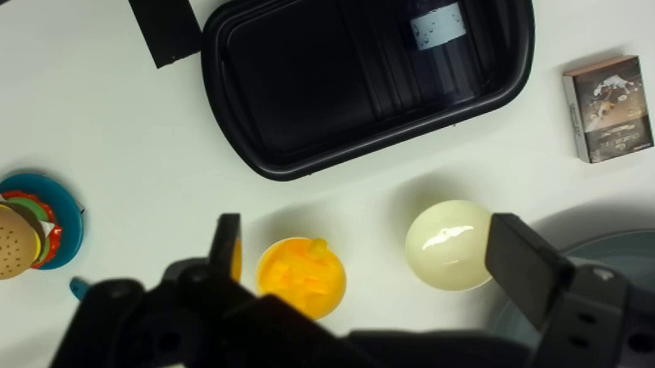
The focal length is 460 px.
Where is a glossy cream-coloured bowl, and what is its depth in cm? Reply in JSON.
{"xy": [449, 245], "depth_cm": 39.9}
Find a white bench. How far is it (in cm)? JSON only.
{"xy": [122, 131], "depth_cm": 42.3}
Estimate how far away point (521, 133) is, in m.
0.389
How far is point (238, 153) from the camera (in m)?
0.388
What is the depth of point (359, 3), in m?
0.375
